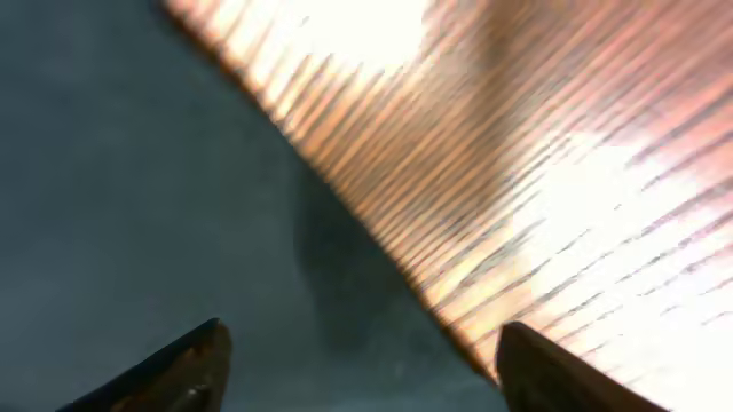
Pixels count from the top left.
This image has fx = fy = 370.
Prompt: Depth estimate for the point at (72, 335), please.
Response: 18.9 centimetres

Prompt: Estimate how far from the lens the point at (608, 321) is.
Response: 12.5 centimetres

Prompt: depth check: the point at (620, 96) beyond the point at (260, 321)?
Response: No

